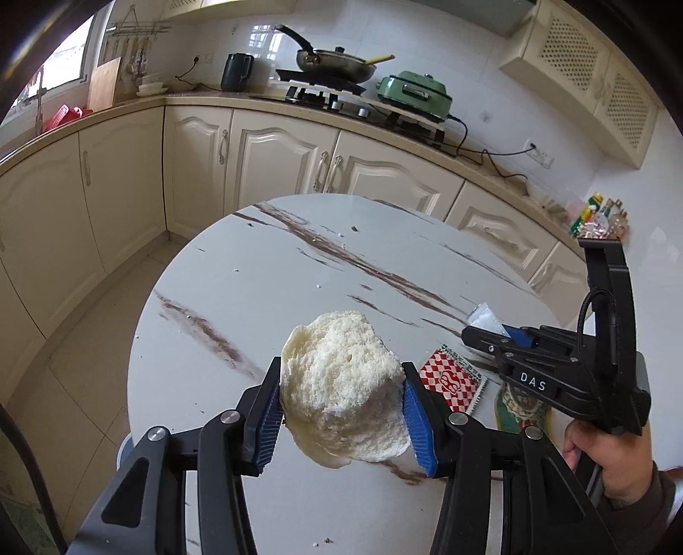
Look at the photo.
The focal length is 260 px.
<question>What is the depth value of pixel (183, 192), in cm? Leave out the unit.</question>
<answer>104.0</answer>
<question>Please tell me the depth of pixel (461, 360) as seen from the camera. (in cm) Leave out the unit.</question>
<answer>23.9</answer>
<question>Judge whether pixel (291, 474) lies more than 19 centimetres away from the camera.</question>
<answer>no</answer>
<question>How far is pixel (315, 531) to pixel (183, 192), in cm? Leave out the unit.</question>
<answer>134.2</answer>
<question>Taking pixel (315, 531) as the reference, how far behind it is pixel (423, 508) in depth, in cm? Leave out the unit.</question>
<answer>2.2</answer>
<question>Camera distance of pixel (363, 274), in cm? Leave out the unit.</question>
<answer>29.0</answer>
<question>what depth is pixel (357, 445) at
(in cm) Leave out the unit.</question>
<answer>10.0</answer>
